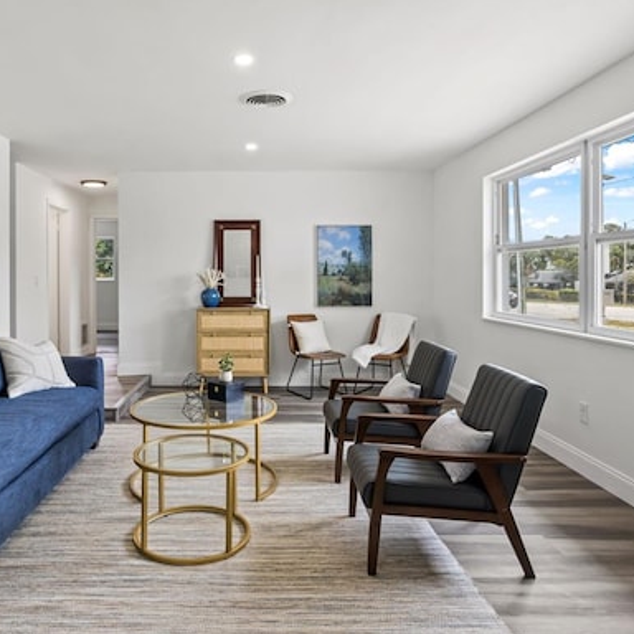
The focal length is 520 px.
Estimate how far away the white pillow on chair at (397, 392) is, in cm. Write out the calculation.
Edges: (409, 381), (387, 411)
Physical span ≈ 23.5 cm
Span in pixels = √((409 − 387)² + (411 − 381)²) = 37 px
Depth = focal length × physical span ÷ span in pixels = 520 × 23.5 ÷ 37 = 330.3 cm
